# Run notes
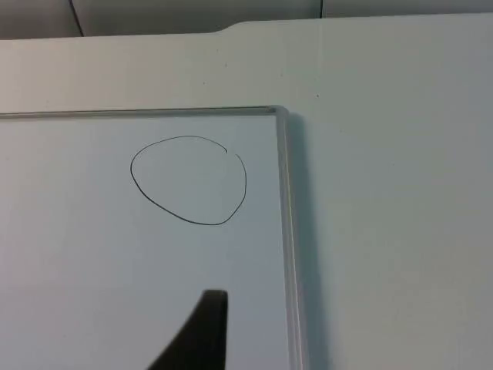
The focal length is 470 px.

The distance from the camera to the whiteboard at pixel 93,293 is 430 mm.
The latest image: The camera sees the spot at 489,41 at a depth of 685 mm.
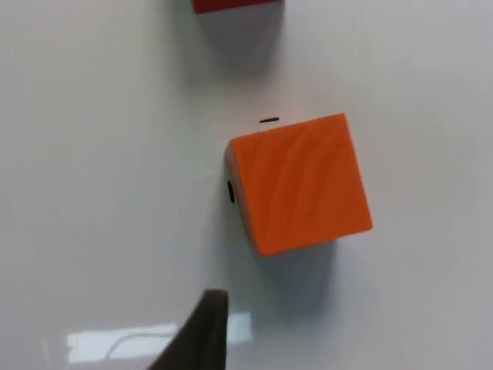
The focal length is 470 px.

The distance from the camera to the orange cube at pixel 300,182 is 188 mm.
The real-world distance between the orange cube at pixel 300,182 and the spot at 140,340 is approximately 118 mm.
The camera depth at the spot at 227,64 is 242 mm.
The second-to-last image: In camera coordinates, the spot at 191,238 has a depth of 465 mm.
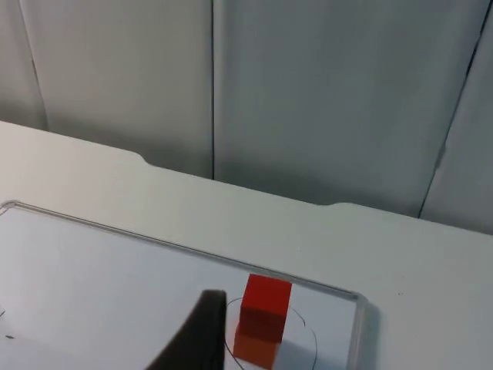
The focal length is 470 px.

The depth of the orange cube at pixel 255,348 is 540 mm.
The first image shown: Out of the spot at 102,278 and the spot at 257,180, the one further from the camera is the spot at 257,180.
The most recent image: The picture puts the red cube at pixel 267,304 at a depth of 501 mm.
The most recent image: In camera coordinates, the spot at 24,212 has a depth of 761 mm.
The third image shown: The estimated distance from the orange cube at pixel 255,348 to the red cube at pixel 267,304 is 71 mm.
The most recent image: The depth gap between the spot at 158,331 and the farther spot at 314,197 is 315 mm.
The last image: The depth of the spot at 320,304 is 645 mm.
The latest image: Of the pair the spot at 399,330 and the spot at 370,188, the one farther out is the spot at 370,188.
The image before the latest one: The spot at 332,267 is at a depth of 247 mm.
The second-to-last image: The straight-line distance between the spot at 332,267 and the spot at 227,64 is 119 mm.
